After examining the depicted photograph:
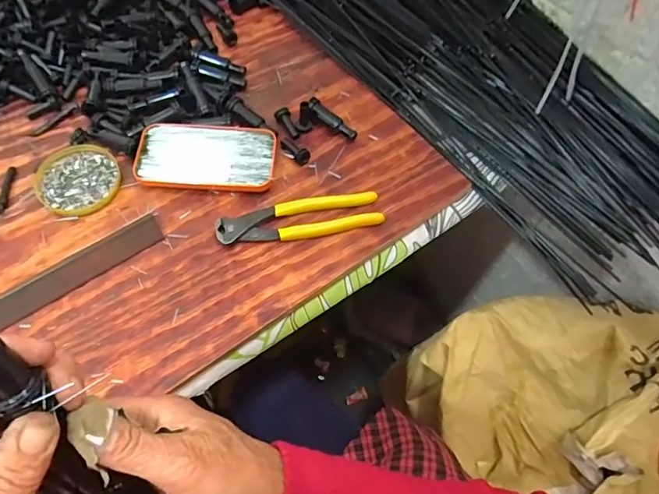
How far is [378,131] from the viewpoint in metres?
0.566

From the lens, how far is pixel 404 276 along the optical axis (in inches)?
49.71

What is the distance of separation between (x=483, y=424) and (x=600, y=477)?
0.493 feet

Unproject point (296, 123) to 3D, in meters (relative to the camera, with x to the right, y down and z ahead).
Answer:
(-0.038, -0.141, 0.551)

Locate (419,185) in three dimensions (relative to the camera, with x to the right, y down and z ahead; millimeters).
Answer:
(96, -66, 532)

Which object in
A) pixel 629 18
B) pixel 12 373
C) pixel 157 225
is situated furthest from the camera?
pixel 629 18

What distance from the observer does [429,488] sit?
298 mm

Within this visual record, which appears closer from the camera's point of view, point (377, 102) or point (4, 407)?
point (4, 407)

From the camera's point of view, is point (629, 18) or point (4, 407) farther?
point (629, 18)

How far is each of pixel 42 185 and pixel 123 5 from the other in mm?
278

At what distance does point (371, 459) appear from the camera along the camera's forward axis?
53.8 centimetres

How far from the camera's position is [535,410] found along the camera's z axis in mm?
699

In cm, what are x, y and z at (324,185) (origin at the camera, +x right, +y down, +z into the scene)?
(-0.7, -6.6, 52.3)

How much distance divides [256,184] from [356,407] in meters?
0.785

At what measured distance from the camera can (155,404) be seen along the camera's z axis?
263 mm

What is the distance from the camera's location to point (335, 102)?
58.6cm

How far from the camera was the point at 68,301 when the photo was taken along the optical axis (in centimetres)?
44.2

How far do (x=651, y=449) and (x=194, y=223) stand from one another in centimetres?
64.2

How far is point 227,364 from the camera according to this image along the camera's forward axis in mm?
449

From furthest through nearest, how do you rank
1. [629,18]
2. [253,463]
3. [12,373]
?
[629,18] → [253,463] → [12,373]

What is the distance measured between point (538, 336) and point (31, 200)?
621mm

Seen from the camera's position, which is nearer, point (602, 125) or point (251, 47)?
point (602, 125)

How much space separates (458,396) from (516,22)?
0.488 meters
